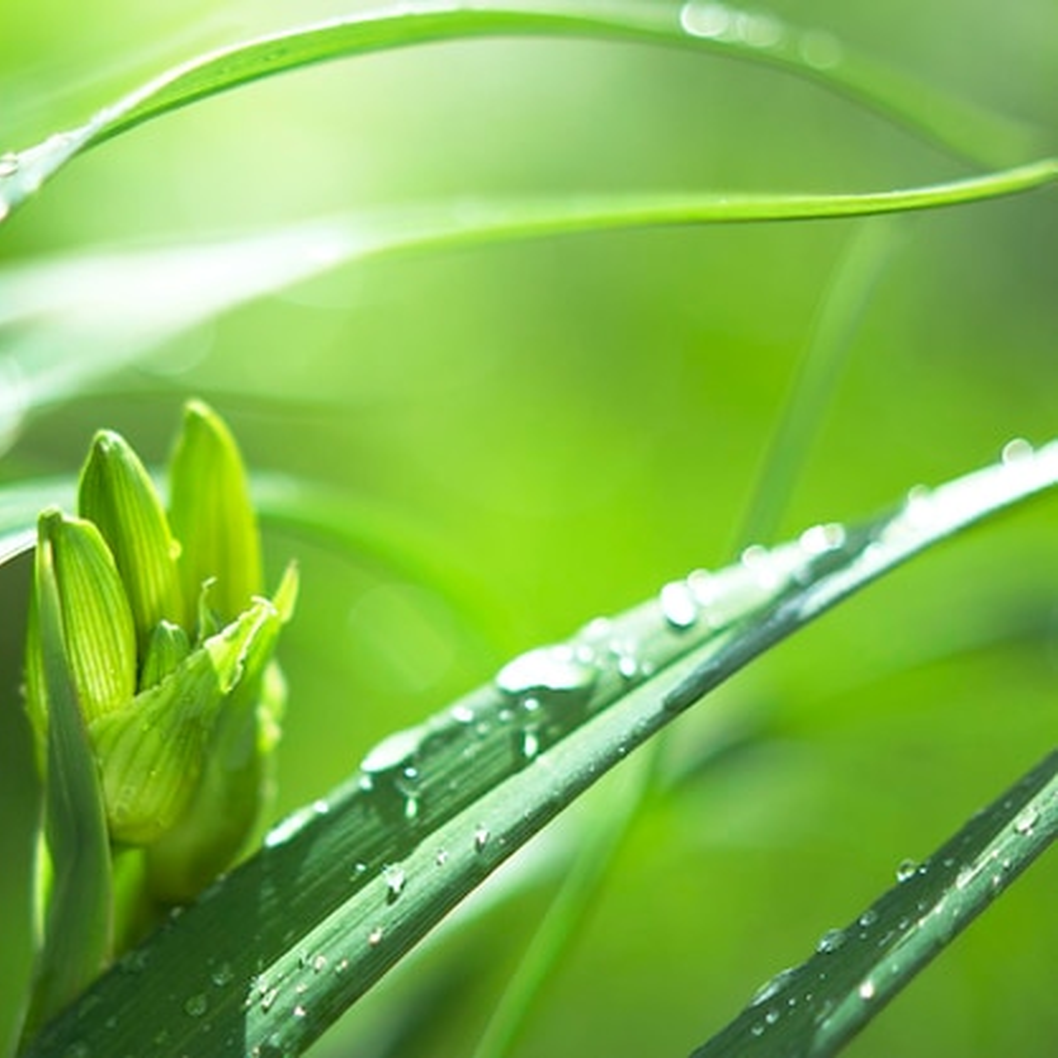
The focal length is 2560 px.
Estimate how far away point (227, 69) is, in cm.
19.4
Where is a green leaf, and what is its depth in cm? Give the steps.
Pixel: (69, 797)
Edges: (54, 513), (74, 995)
Size in the image = sqrt((74 - 54)^2 + (995 - 513)^2) = 482 px
Physical size ≈ 3.6 cm
Distance from the camera = focal length * physical size / size in the image = 2560 * 3.6 / 482 = 19.1 cm
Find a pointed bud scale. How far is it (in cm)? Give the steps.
Pixel: (173, 731)
Edges: (110, 835), (262, 600)
Size in the image = sqrt((262 - 110)^2 + (835 - 600)^2) = 280 px
Physical size ≈ 2.1 cm
Distance from the camera = focal length * physical size / size in the image = 2560 * 2.1 / 280 = 19.2 cm
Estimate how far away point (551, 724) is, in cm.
19.1
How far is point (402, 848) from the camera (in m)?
0.183
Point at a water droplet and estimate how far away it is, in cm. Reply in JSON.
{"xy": [546, 673], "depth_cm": 20.0}
